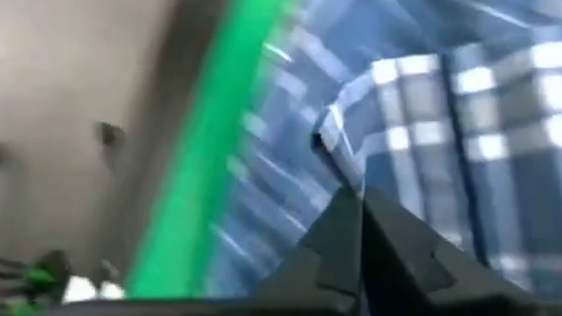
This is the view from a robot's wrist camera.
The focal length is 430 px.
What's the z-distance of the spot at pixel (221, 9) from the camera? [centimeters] 14.7
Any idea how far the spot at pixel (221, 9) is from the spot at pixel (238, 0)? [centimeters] 0.7
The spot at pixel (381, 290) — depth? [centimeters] 8.3
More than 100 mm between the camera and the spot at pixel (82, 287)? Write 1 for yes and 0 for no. 1
